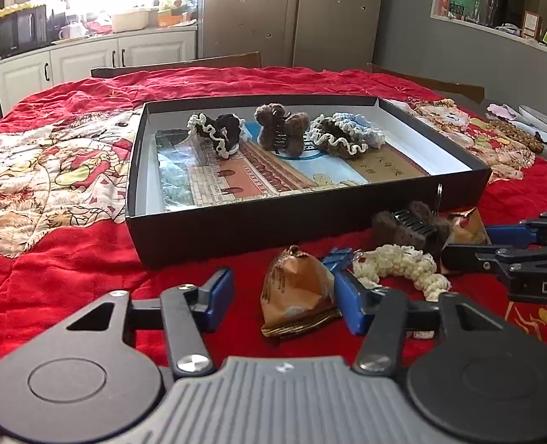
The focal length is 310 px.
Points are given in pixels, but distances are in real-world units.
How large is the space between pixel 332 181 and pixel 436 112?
37.9 centimetres

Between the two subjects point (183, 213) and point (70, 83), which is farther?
point (70, 83)

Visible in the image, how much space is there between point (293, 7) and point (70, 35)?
1324 millimetres

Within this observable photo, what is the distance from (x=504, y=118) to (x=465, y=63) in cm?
53.7

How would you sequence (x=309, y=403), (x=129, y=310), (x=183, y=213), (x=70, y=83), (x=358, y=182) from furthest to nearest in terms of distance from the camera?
(x=70, y=83)
(x=358, y=182)
(x=183, y=213)
(x=129, y=310)
(x=309, y=403)

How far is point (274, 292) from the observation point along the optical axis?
158 millimetres

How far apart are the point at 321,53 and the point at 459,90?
2.570ft

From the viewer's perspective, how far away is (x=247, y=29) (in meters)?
1.233

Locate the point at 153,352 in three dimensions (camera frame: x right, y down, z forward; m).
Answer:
(-0.061, 0.067, 0.141)

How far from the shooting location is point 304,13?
1240 mm

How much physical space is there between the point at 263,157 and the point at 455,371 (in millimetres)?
268

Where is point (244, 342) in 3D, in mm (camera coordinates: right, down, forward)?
(-15, 64, 155)

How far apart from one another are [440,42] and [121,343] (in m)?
1.512

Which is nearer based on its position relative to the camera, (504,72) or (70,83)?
(70,83)

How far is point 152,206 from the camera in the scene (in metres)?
0.224

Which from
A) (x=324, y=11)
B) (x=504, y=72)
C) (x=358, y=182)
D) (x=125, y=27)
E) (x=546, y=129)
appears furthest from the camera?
(x=125, y=27)

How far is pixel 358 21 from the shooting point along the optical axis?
131.8cm

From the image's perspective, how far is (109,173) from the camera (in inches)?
10.46

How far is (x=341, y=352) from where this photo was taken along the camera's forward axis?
150 millimetres

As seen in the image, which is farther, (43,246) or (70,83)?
(70,83)

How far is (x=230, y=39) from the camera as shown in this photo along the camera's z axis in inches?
49.02

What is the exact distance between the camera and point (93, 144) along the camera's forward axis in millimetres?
319

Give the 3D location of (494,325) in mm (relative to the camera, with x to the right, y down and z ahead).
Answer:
(62, 31, 69)
